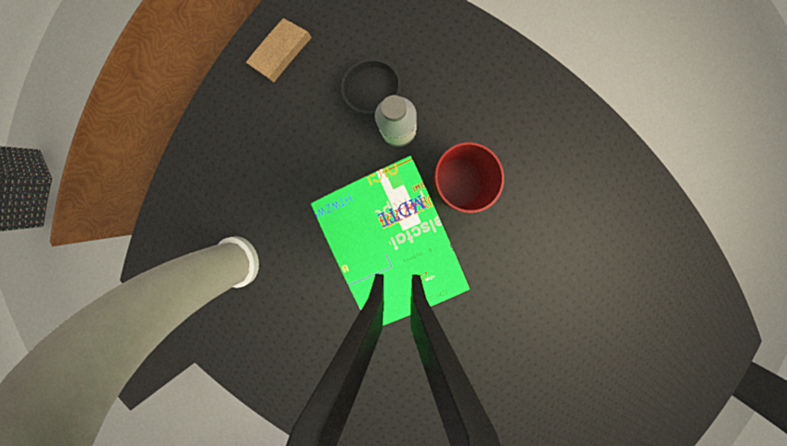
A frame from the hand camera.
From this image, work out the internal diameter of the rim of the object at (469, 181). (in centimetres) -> 8.1
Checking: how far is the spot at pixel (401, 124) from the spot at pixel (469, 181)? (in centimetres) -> 15.2
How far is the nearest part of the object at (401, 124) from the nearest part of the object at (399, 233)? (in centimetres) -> 5.3
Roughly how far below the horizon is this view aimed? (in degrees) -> 84
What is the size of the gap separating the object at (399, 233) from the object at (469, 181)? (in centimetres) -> 2.0
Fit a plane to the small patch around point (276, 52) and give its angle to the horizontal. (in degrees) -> 0
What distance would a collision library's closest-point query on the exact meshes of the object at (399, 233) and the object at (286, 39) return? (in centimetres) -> 26.9
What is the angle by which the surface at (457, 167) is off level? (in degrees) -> 0
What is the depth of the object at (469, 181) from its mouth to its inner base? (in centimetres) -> 10.3
